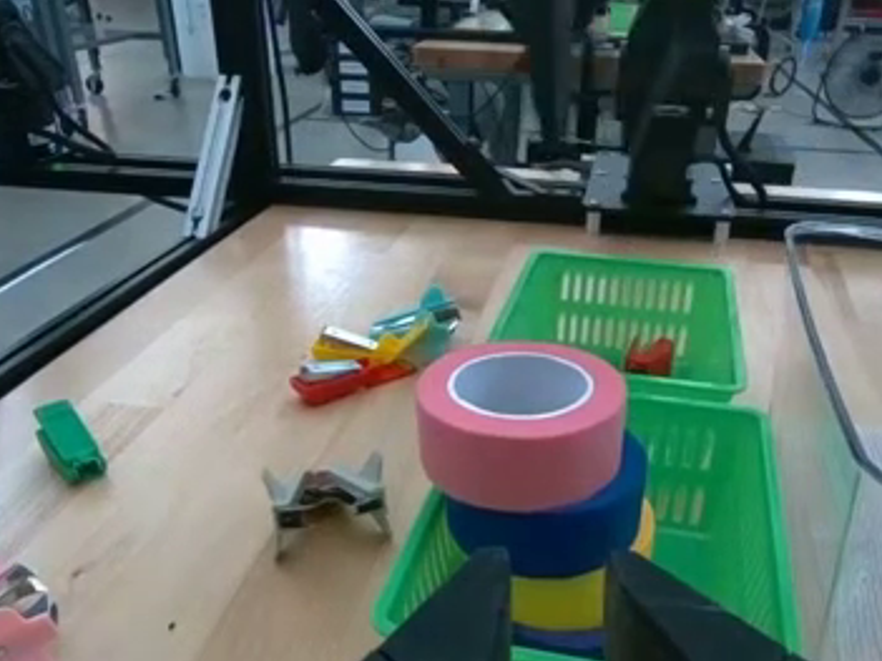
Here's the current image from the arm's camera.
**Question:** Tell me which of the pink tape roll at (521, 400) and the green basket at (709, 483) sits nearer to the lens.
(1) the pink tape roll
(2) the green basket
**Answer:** 1

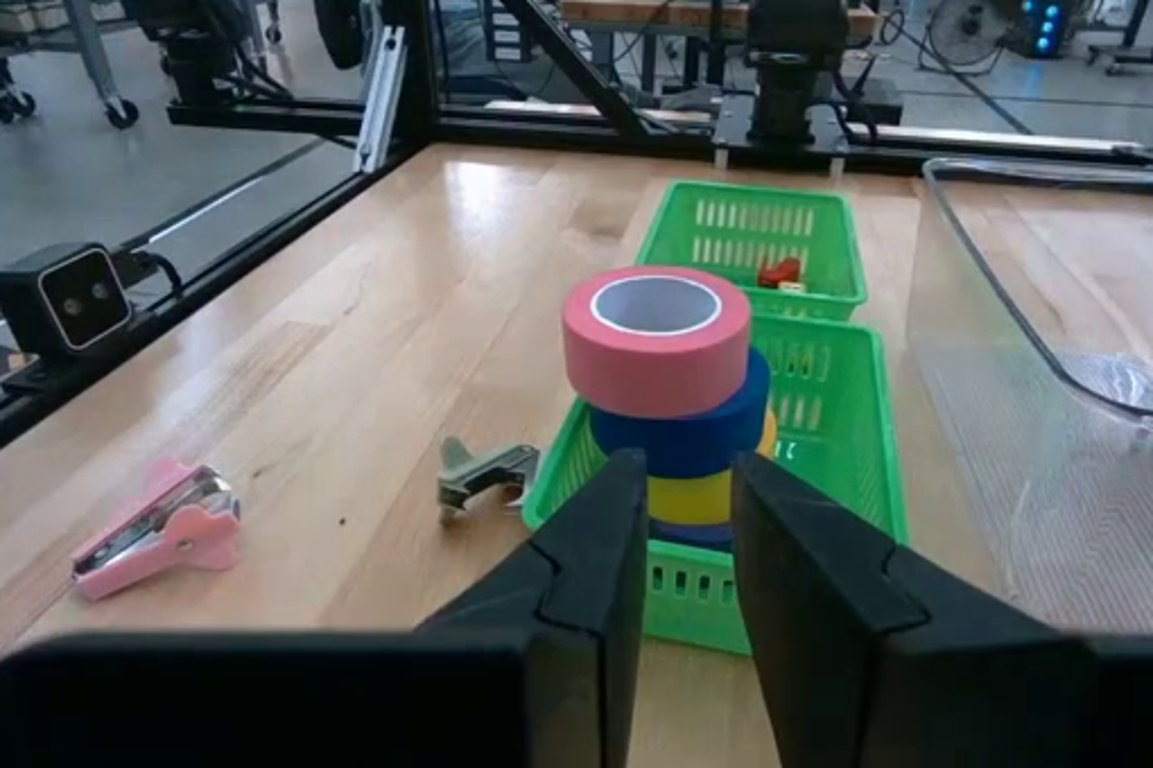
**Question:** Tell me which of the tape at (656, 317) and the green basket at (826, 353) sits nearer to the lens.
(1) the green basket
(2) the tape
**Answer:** 2

